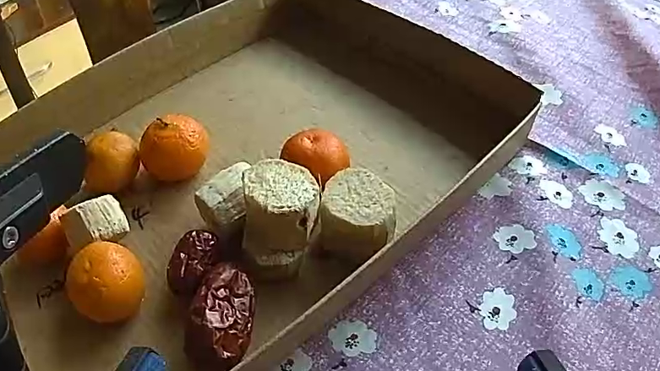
1. Suppose someone pokes the tangerine located at x=105, y=280 so it slides left in the picture; does it go away from the centre or toward the centre of the frame?
a) toward the centre
b) away from the centre
b
2. Measuring each object's horizontal distance from the right edge of the image, which is closer, the wrinkled red date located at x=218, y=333 or the tangerine located at x=105, y=280?
a) the tangerine
b) the wrinkled red date
b
3. Would the wrinkled red date be cut away before the middle if you cropped the photo bit by bit from its right side?
a) no
b) yes
a
